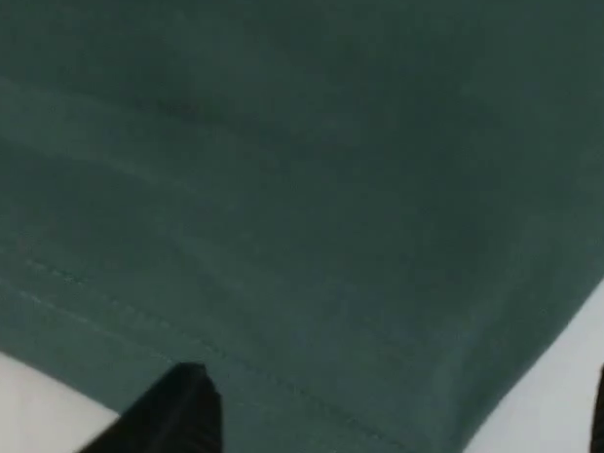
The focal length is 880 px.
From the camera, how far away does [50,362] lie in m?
0.156

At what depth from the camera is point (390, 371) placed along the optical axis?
15.0cm

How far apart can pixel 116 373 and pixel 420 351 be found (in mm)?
52

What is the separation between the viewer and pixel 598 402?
4.36 inches

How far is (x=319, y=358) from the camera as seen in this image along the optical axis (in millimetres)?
152

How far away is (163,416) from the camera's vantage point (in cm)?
10.1

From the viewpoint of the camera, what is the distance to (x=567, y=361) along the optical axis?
0.479 feet

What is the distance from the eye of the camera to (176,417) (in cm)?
10.1

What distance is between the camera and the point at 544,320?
0.142m

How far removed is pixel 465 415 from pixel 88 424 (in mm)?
67

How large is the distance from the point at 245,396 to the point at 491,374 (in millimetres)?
43

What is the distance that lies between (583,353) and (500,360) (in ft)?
0.046

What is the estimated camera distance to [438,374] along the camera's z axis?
14.9 centimetres

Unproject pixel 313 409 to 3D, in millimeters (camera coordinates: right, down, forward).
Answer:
(2, 32, 157)

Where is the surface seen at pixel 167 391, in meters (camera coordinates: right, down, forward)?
(-0.016, 0.020, 0.108)

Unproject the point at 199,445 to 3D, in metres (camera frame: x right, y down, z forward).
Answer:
(-0.012, 0.026, 0.108)

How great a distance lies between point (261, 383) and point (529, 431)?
0.048m
